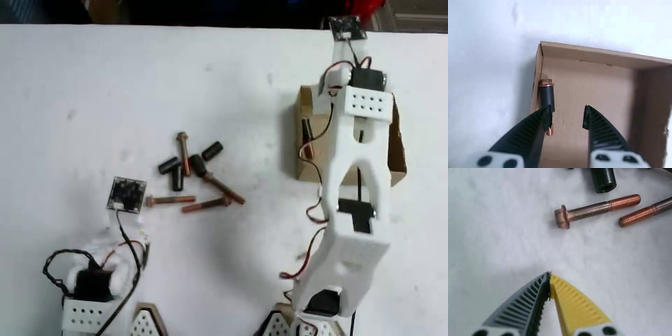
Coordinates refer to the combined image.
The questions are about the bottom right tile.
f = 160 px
(1) For this image, determine the depth of the sleeve at (x=604, y=180).
Solution: About 12.9 cm.
(2) In the actual world, point (x=667, y=314) is how far from the sleeve at (x=604, y=180)?
Solution: About 12.3 cm.
(3) I'd like the distance from the camera to point (x=528, y=232).
Solution: About 14.3 cm.
(4) Where along the depth axis is point (x=658, y=203), counting from the camera?
Solution: About 13.1 cm.
(5) What depth would a depth sensor at the camera report for point (x=657, y=322)?
Solution: About 13.1 cm.
(6) Is the distance from the camera to point (x=667, y=314) greater than the distance to point (x=481, y=329)?
Solution: Yes.
(7) 33 cm: is point (x=614, y=316) farther than that from the camera?
Solution: No.
